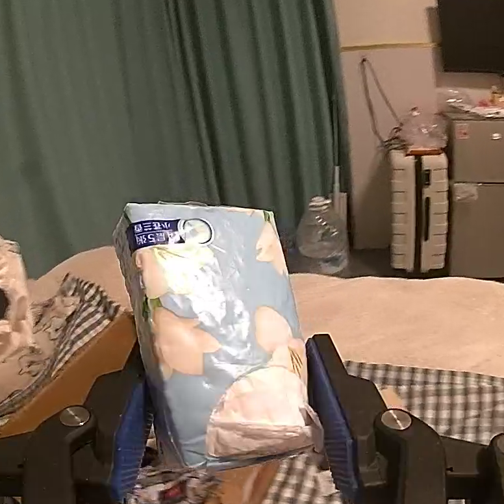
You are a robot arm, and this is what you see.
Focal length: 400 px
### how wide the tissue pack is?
about 4.4 cm

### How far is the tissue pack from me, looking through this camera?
about 10.6 cm

